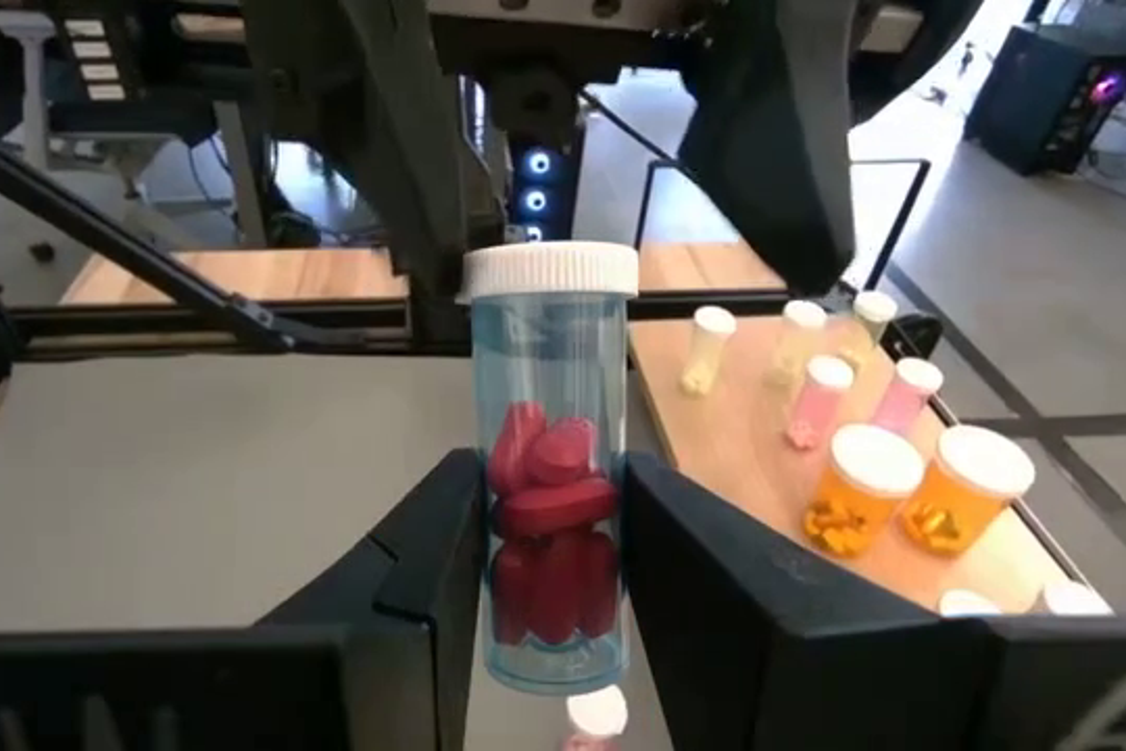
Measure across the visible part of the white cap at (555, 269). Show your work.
Real span ≈ 2.4 cm
Opposite edges: (465, 273), (638, 266)
Apparent span = sqrt((638 - 465)^2 + (273 - 266)^2) = 173 px
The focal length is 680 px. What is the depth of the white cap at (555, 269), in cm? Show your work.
Depth = focal length * real span / apparent span = 680 * 2.4 / 173 = 9.4 cm
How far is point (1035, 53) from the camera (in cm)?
276.4
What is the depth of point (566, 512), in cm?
9.0
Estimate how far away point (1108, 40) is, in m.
2.66
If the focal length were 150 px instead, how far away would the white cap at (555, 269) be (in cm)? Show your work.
Depth = focal length * real span / apparent span = 150 * 2.4 / 173 = 2.1 cm
